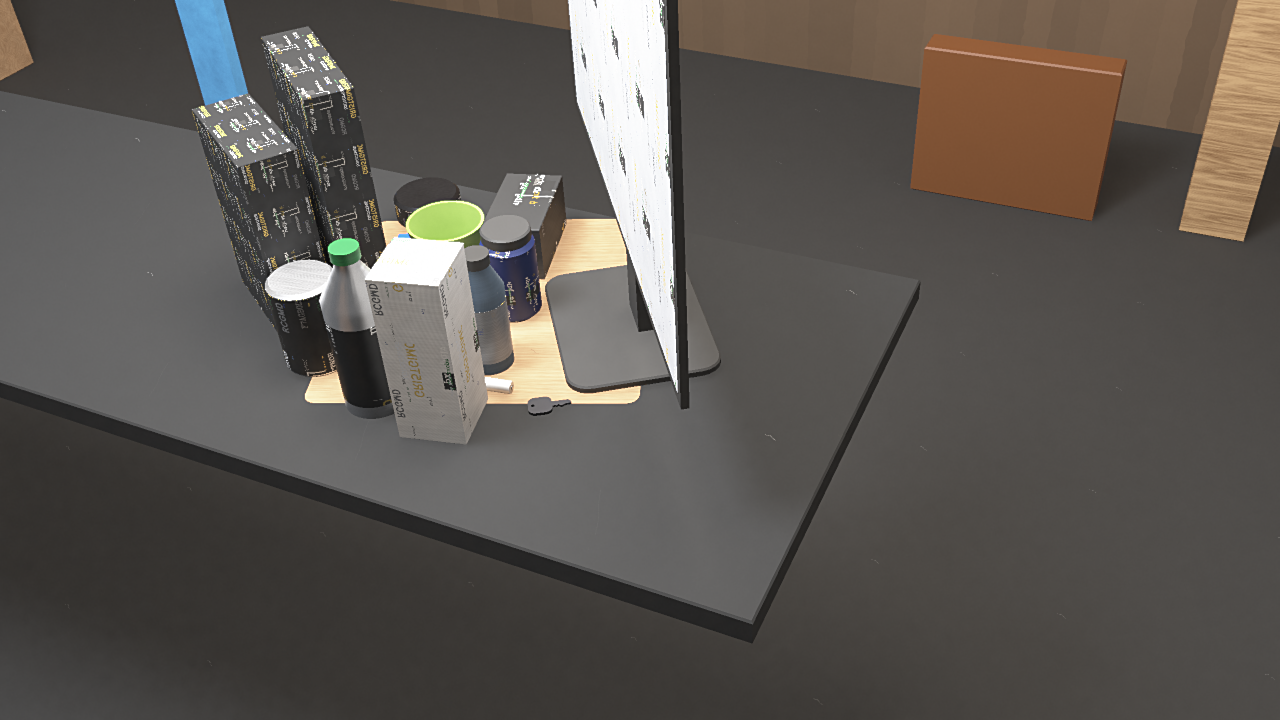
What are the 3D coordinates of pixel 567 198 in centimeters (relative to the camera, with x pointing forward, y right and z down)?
(314.4, -18.4, -40.9)

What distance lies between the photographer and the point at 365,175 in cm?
130.9

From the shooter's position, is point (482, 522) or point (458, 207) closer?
point (482, 522)

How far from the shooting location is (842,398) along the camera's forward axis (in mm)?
1289

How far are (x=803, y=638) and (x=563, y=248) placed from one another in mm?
840

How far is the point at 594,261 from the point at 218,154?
1.470 ft

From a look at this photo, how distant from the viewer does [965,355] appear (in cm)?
257.1

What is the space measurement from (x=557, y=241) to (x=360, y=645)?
877 millimetres

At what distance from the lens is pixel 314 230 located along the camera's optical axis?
1.346 m

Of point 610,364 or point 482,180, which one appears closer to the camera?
point 610,364

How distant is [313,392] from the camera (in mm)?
1338

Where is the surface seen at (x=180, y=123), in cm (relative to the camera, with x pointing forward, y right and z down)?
(357.7, -132.5, -68.2)

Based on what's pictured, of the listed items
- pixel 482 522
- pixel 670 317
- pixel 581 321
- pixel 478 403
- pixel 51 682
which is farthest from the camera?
pixel 51 682

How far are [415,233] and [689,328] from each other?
33.7 centimetres

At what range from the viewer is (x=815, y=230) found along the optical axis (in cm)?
297.3

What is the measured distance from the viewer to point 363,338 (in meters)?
1.235

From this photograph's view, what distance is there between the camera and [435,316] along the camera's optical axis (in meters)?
1.161
